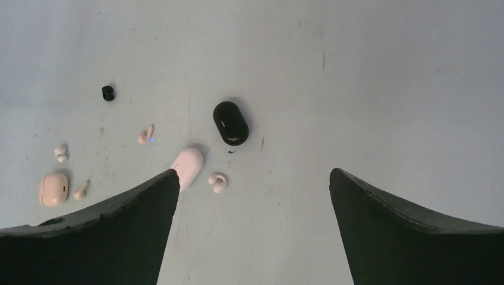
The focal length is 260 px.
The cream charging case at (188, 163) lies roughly 22.5 cm from the fingertips.
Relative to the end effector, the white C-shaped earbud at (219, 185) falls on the left.
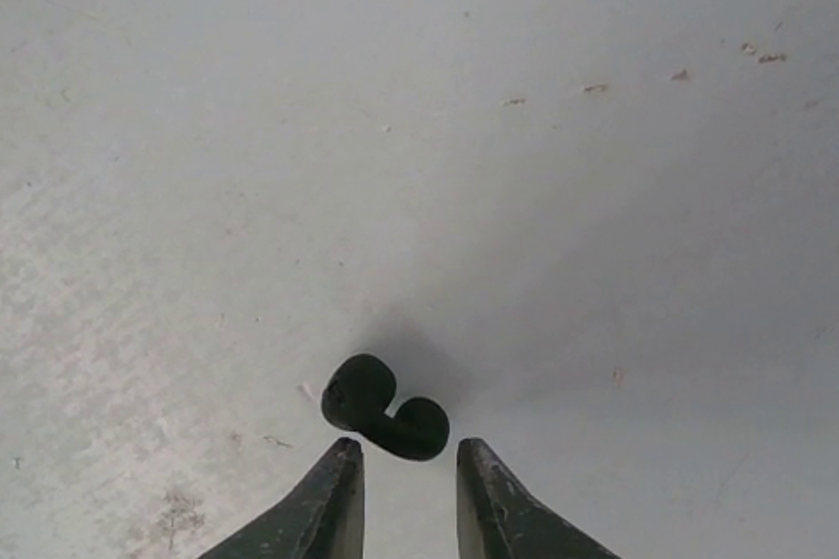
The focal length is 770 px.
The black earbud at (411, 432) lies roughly 0.8 cm from the fingertips.
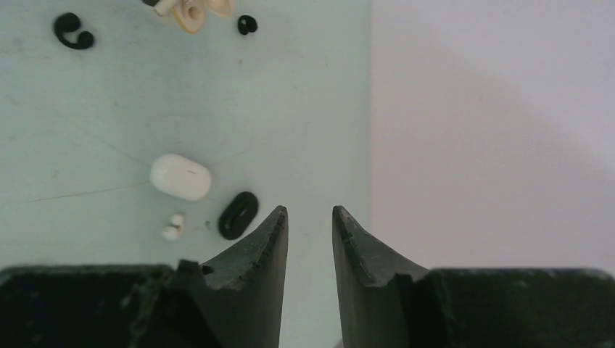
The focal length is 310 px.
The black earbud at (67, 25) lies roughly 24.4 cm from the fingertips.
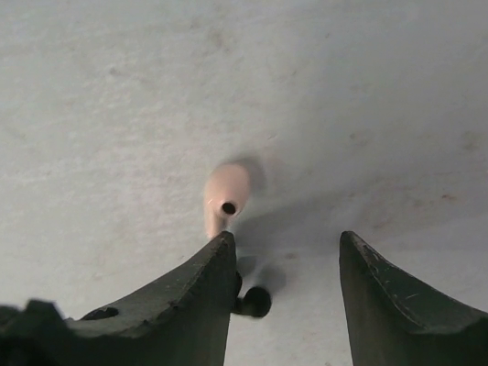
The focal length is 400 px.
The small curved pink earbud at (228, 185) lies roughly 3.0 cm from the fingertips.
